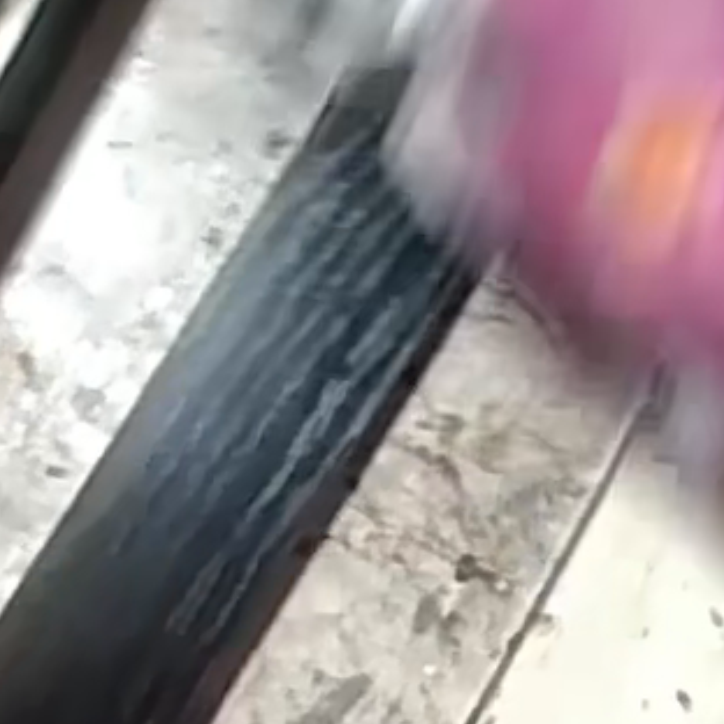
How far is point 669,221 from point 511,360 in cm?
9.2

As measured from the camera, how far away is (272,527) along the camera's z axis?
36.2 cm

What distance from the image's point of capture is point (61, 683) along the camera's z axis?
33.9 cm

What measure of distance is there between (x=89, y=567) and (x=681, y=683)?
0.16 m

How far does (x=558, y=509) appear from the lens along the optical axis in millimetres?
378

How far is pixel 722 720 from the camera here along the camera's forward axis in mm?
391

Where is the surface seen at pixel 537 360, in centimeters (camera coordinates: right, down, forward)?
(4.5, 0.0, 38.2)

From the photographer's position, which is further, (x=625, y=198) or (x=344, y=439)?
(x=344, y=439)

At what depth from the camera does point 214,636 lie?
0.36 metres

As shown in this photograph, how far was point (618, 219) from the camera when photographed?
29.9cm

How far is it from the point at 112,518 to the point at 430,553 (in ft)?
0.27

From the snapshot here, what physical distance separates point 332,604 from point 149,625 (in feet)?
0.16

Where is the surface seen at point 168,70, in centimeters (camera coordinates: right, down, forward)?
(-4.9, -7.4, 37.9)

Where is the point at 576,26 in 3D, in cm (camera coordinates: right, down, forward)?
(4.3, -6.7, 30.3)

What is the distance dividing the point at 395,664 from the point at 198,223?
0.12 meters

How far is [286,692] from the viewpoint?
14.33 inches

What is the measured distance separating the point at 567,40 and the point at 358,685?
16.3 cm

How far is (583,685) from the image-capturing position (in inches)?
15.30

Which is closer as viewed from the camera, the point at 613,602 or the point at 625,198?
the point at 625,198

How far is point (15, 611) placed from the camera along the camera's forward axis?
1.119 ft
